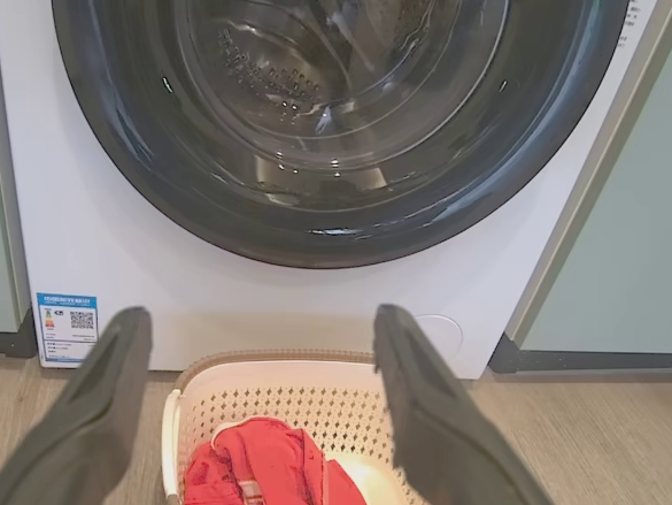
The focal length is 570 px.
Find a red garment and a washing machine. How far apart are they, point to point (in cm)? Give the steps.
Red garment: at (264, 487), depth: about 52.9 cm
Washing machine: at (321, 38), depth: about 53.2 cm
Difference across the image: about 42.3 cm
Depth difference = 53.2 - 52.9 = 0.3 cm
Total distance = sqrt(difference across the image^2 + depth difference^2) = sqrt(42.3^2 + 0.3^2) = 42.3 cm
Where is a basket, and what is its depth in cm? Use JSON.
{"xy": [315, 389], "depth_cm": 64.2}
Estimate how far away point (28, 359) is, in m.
0.769
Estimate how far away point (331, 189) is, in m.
0.580
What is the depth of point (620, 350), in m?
0.816
